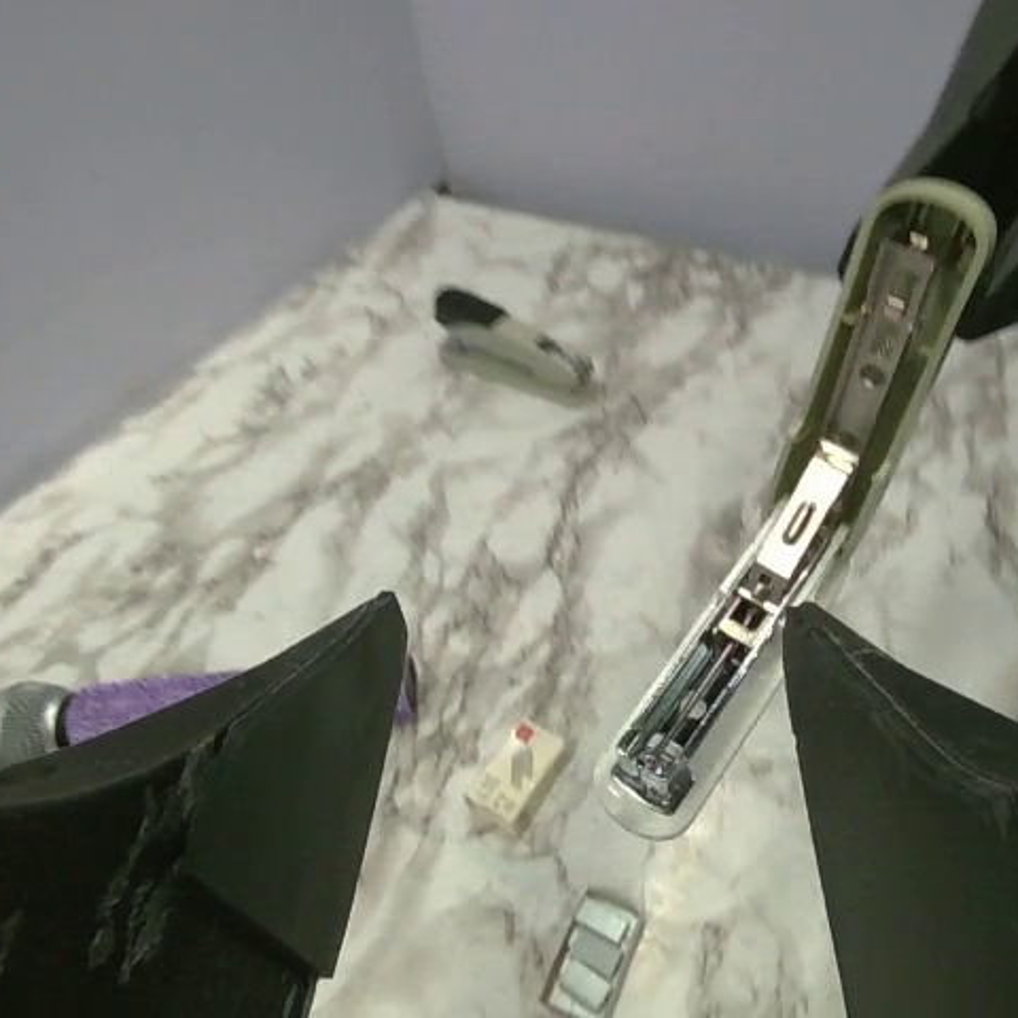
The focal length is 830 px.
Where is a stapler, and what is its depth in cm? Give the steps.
Position in the image: (925, 242)
Endpoints: (641, 834), (956, 185)
Apparent size = √((956 - 641)² + (834 - 185)²) = 721 px
Physical size ≈ 17.3 cm
Depth = focal length · physical size / apparent size = 830 · 17.3 / 721 = 19.9 cm
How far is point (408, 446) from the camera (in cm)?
64.4
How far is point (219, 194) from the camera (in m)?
0.71
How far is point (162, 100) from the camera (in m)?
0.64
